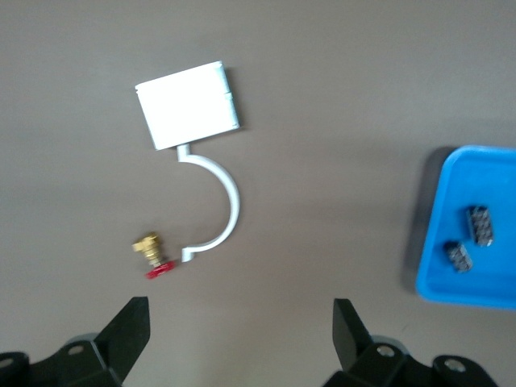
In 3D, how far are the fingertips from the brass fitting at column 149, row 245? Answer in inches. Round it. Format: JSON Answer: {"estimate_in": 16}
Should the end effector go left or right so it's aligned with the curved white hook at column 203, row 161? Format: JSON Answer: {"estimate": "left"}
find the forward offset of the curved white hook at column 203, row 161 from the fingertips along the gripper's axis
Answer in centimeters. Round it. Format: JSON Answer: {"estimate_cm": 34}
